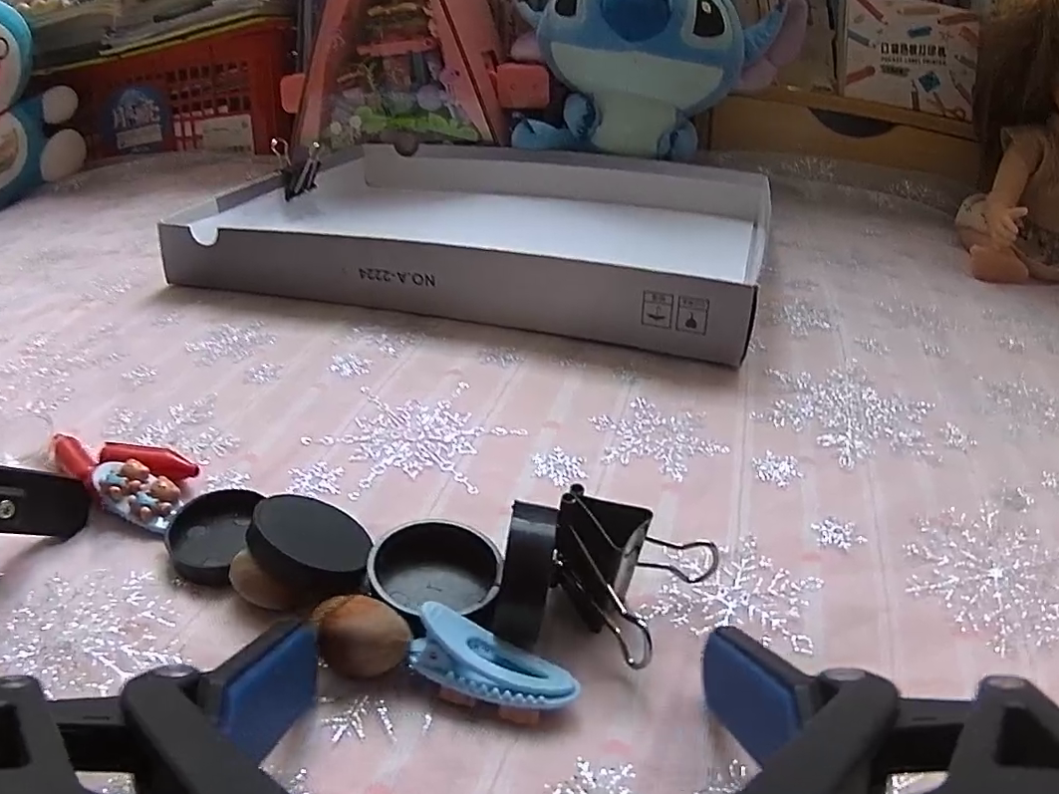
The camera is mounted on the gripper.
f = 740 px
Prompt: From the camera's point of view, does the blue plastic hair clip need to move closer or farther to get to the white cardboard tray @ (x=466, y=288)?
Response: farther

Prompt: To head to the white cardboard tray @ (x=466, y=288), should the blue plastic hair clip move down or up in the image?
Response: up

